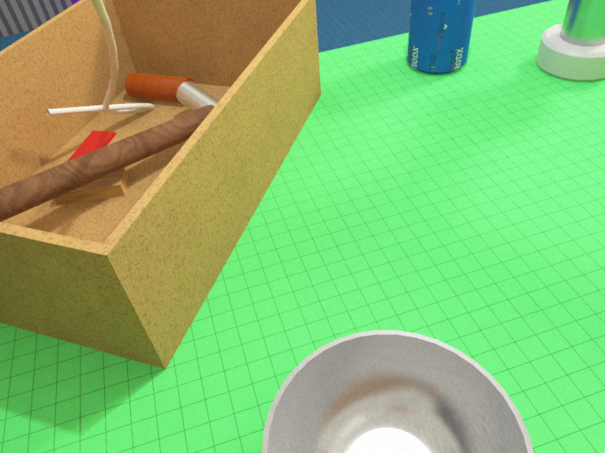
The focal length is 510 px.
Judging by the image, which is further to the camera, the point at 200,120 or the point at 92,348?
the point at 200,120

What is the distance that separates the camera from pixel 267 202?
47.7 centimetres

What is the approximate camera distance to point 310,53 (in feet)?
1.78

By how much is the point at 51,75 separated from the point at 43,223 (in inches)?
6.67

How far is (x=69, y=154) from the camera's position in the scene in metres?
0.55

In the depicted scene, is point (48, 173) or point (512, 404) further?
point (48, 173)

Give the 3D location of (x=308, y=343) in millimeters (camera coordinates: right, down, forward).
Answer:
(4, 84, 364)

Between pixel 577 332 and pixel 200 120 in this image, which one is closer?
pixel 577 332

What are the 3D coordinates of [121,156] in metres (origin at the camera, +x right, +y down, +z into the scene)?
(-0.169, -0.066, 0.471)

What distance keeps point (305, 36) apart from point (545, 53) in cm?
28.9

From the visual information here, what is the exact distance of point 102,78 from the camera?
0.61 m

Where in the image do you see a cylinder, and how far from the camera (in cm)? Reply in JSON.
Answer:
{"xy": [154, 86], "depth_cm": 60.2}

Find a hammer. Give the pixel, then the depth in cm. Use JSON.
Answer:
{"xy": [102, 158], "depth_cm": 46.1}

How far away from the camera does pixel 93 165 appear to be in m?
0.46

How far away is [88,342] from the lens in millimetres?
369

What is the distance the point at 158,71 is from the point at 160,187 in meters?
0.40

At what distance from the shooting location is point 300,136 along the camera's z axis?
0.55 metres

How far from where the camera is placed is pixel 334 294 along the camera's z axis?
15.50 inches

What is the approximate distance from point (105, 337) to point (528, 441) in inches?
10.66
